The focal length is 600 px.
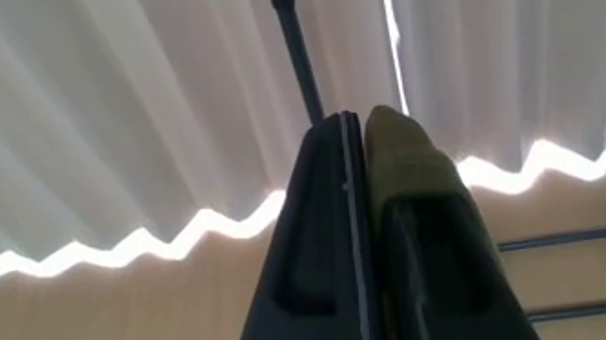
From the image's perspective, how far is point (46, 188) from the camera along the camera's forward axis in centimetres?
129.4

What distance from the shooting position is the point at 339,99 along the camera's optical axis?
1.131 m

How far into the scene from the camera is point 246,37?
1.005 m

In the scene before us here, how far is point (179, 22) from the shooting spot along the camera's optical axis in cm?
98.3

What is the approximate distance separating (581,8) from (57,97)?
94.8 centimetres

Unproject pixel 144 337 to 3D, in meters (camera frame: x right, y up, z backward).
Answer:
(-0.344, -0.363, -1.285)

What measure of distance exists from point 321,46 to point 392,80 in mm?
157

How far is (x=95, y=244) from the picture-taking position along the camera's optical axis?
1461mm

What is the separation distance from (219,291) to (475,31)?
0.768m

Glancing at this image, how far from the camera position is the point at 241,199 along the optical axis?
1354mm

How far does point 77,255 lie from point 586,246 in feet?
3.847

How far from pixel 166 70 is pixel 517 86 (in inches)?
25.92

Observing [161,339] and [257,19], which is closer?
[257,19]

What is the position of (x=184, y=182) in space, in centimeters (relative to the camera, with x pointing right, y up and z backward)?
(-26.4, -2.7, -131.2)

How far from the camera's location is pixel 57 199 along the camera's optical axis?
4.342 ft

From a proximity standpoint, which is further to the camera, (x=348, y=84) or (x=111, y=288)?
(x=111, y=288)

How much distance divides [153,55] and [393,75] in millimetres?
435

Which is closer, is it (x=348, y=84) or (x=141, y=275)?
(x=348, y=84)

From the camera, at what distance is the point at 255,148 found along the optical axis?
1255 millimetres

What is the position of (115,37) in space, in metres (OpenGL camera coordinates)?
(-0.320, 0.227, -1.003)

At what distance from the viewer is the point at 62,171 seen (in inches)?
49.49
